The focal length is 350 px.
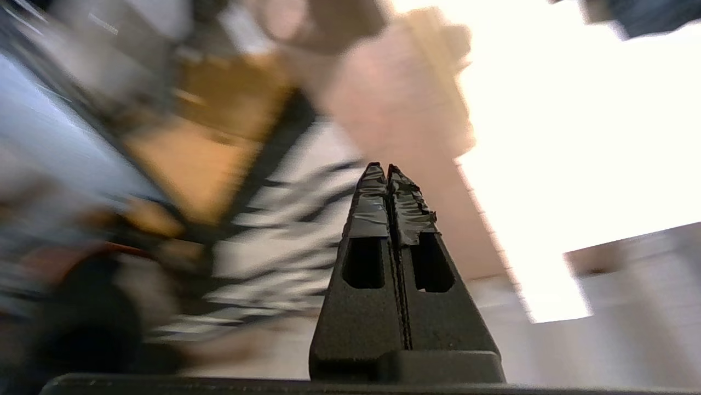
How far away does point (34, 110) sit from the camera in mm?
223

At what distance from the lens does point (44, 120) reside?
8.97 inches

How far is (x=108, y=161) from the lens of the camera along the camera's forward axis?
0.26 metres

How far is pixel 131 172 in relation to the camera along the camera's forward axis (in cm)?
26.9

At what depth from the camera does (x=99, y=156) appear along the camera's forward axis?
25.1cm

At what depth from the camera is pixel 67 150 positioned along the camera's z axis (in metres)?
0.24

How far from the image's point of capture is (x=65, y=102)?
0.754 ft

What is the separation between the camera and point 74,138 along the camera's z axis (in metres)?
0.24
